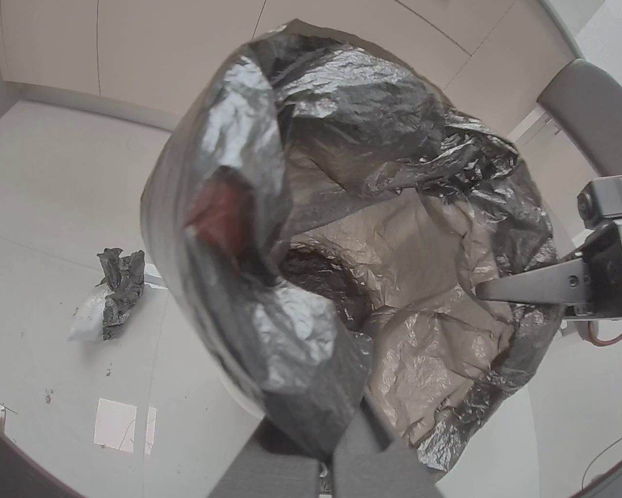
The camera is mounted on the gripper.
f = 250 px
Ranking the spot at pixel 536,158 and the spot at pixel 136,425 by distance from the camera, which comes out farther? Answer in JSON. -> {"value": "spot at pixel 536,158"}
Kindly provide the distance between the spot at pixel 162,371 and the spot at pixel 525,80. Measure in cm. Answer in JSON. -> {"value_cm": 104.7}
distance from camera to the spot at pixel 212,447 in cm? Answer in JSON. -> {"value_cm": 36.5}
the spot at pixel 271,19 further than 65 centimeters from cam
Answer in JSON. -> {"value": false}
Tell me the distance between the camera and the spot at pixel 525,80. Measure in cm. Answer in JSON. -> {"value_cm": 42.3}
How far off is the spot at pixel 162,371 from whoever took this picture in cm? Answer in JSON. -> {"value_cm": 39.6}
